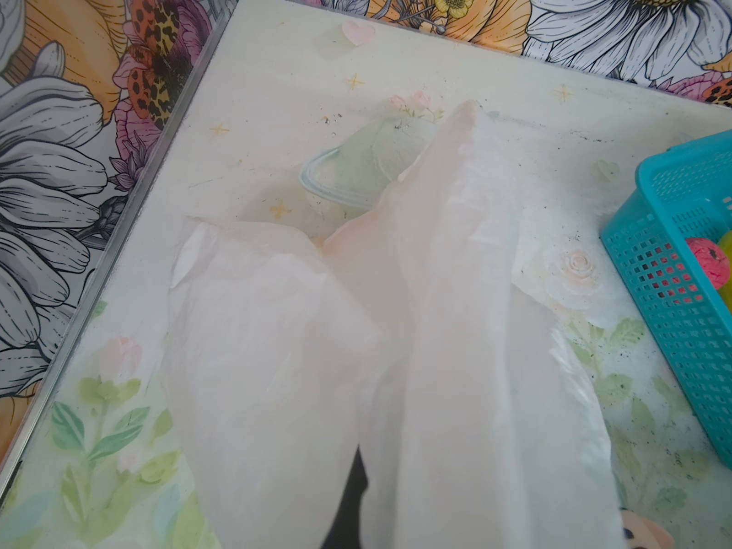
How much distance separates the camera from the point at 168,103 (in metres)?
0.450

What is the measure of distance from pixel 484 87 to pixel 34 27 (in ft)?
1.671

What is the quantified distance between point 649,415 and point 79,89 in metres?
0.690

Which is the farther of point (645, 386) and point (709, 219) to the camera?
point (709, 219)

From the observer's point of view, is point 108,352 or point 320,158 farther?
point 320,158

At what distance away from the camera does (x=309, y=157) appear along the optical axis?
1.324 feet

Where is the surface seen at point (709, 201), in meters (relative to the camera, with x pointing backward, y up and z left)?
(-0.411, 0.098, -0.491)

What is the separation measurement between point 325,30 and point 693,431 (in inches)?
26.86

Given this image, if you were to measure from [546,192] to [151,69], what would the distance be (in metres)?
0.546

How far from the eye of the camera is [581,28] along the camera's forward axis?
44.9 cm

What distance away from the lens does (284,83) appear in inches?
17.15

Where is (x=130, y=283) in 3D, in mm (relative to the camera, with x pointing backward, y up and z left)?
(-346, -9, 251)

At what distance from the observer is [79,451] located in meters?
0.304

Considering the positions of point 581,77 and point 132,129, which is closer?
point 132,129

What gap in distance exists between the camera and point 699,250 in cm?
32.3

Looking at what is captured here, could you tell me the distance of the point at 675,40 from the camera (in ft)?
1.430

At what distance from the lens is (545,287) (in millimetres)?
369
